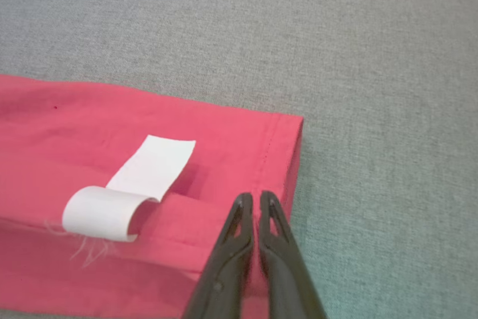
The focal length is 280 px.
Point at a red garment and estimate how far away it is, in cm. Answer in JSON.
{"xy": [4, 140], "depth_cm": 15.4}
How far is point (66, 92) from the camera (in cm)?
16.7
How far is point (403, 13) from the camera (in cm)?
20.9
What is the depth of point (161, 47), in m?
0.19
